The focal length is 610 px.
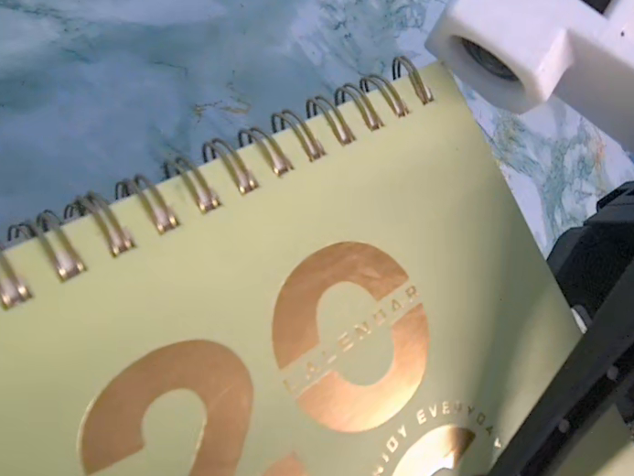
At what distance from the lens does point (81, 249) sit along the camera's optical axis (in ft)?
0.417

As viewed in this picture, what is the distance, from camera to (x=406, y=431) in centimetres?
13.9

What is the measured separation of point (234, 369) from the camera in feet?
0.433

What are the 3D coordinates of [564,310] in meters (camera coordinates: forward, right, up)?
(0.163, 0.071, -0.019)

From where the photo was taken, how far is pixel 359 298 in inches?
5.53

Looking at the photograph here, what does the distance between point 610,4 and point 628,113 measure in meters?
0.026

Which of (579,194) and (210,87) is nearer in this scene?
(210,87)

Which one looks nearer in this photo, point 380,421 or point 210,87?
point 380,421

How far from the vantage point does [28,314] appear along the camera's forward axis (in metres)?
0.120

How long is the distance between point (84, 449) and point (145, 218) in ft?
0.138

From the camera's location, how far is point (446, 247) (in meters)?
0.151

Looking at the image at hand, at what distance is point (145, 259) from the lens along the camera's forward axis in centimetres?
13.1

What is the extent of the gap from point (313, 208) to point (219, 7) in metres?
0.186

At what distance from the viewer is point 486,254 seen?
155 millimetres

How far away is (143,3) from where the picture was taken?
27.1 centimetres

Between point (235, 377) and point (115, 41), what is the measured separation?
0.549 feet

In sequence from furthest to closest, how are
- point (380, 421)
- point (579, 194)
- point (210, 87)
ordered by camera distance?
1. point (579, 194)
2. point (210, 87)
3. point (380, 421)

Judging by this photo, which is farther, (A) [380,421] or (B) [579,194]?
(B) [579,194]

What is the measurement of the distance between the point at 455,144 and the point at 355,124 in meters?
0.029

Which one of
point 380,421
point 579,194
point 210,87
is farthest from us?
point 579,194

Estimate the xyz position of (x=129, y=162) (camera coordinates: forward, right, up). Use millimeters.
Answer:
(236, -63, 25)

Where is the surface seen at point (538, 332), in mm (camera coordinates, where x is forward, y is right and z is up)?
(159, 61, -24)

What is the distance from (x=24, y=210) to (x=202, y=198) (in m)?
0.097
